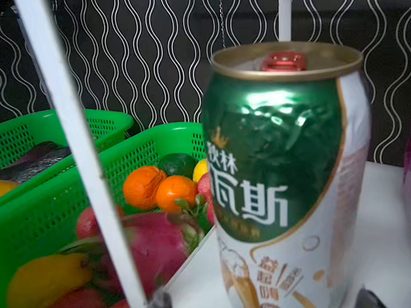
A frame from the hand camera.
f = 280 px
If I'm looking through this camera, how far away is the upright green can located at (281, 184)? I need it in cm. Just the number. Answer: 8.5
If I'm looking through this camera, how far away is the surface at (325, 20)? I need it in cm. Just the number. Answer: 34.2
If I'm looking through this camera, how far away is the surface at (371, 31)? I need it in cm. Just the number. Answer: 31.2
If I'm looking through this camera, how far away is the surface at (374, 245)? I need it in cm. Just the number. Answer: 15.6
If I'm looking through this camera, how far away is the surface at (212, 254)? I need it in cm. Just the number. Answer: 17.8
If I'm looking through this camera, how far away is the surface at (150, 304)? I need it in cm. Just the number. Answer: 9.2
